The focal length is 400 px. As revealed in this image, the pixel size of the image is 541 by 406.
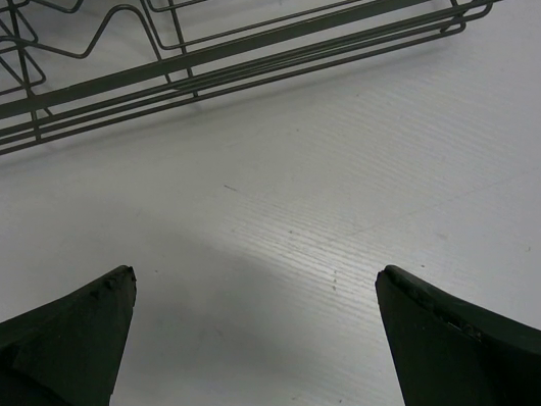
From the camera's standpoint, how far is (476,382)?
82mm

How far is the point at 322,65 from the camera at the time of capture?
291 mm

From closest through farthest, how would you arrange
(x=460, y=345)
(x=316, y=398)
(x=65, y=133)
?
(x=460, y=345) < (x=316, y=398) < (x=65, y=133)

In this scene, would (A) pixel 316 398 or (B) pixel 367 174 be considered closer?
(A) pixel 316 398

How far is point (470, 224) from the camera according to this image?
275 mm

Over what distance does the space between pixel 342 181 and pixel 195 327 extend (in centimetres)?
14.0

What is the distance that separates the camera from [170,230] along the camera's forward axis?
27.2 cm

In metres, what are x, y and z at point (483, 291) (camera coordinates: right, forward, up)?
(0.142, 0.268, -0.059)

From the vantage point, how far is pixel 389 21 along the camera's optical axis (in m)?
0.297

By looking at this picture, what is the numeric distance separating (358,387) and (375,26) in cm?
25.2

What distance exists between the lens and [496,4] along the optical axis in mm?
303

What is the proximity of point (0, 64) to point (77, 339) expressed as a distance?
278mm

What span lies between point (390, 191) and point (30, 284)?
0.254 metres

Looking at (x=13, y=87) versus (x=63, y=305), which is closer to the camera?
(x=63, y=305)

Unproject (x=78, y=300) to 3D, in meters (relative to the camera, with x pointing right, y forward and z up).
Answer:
(-0.051, 0.104, -0.026)

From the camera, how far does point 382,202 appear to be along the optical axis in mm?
277

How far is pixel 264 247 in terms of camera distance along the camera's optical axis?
0.889 ft

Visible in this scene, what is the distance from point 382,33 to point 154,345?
270mm

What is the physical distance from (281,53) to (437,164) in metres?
0.135

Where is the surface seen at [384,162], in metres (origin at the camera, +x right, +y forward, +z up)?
(0.079, 0.282, 0.028)

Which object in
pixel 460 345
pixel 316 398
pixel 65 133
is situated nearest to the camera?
pixel 460 345

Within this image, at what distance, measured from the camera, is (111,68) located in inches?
11.42
